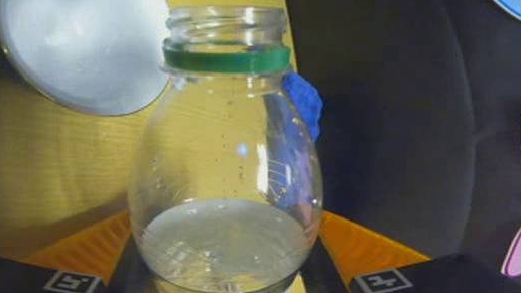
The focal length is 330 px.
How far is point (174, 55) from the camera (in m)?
0.087
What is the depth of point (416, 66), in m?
0.404
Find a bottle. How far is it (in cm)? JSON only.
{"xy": [224, 189], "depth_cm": 9.0}
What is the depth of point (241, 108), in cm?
8.9
